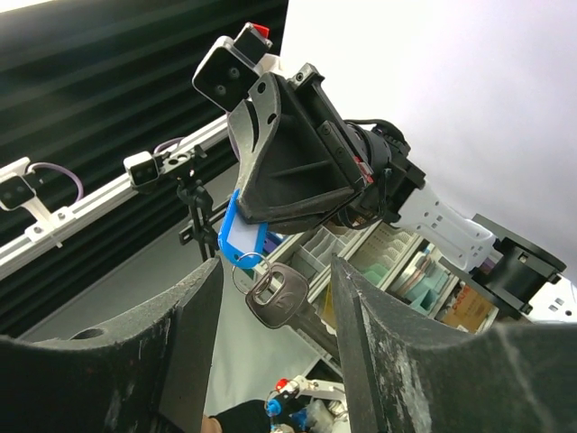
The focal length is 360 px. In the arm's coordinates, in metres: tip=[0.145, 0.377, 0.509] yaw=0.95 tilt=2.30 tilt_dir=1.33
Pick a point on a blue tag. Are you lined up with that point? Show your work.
Blue tag: at (241, 238)
Spot straight below the gripper: (276, 265)
Gap right in the picture ≈ -0.002 m
Gap up in the picture ≈ 0.002 m
Picture right, in the arm's axes = (cos(yaw), sin(yaw)) = (cos(0.95), sin(0.95)) = (0.582, 0.813)
Picture up, in the arm's axes = (-sin(yaw), cos(yaw)) = (-0.813, 0.582)
Move = gap right * picture right + gap up * picture up = -0.002 * (0.582, 0.813) + 0.002 * (-0.813, 0.582) = (-0.003, 0.000) m
New position = tip + move = (0.145, 0.377) + (-0.003, 0.000) = (0.142, 0.377) m
Distance to move = sqrt((-0.003)^2 + 0.000^2) = 0.003 m
Lined up (within 0.02 m)? 0.003 < 0.02, so yes
